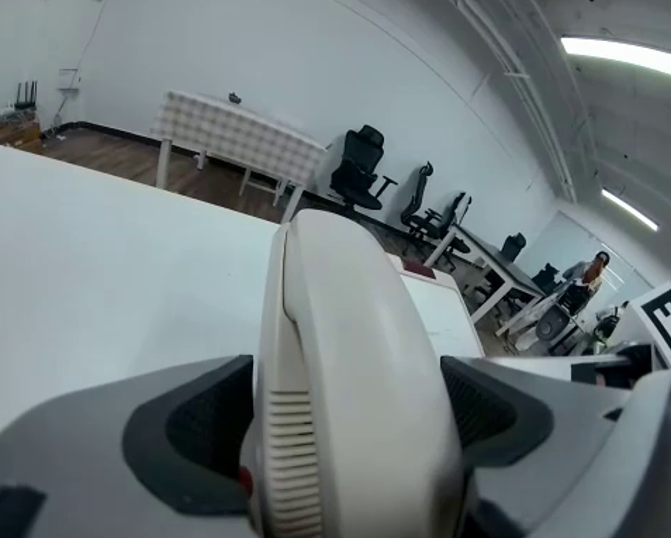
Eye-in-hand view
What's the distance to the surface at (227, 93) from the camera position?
5 ft
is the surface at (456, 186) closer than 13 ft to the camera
yes
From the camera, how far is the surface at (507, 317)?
8 ft
